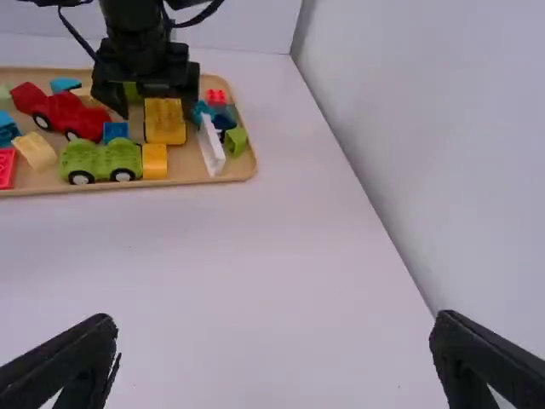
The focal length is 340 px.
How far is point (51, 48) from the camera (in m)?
0.599
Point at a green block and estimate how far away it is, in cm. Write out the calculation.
Position in the image: (235, 142)
Endpoints: (235, 128), (235, 157)
Size in the image = 157 − 128 = 29 px
Physical size ≈ 4.4 cm
Distance = focal length × physical size / size in the image = 340 × 4.4 / 29 = 51.6 cm
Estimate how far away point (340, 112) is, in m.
0.638
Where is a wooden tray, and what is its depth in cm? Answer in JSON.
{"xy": [186, 164], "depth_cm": 48.3}
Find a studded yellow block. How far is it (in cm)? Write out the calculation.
Position in the image: (165, 125)
Endpoints: (145, 121), (183, 121)
Size in the image = 183 − 145 = 38 px
Physical size ≈ 5.4 cm
Distance = focal length × physical size / size in the image = 340 × 5.4 / 38 = 48.3 cm
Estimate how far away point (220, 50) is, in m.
0.727
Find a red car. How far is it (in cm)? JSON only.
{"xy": [61, 112], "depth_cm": 44.9}
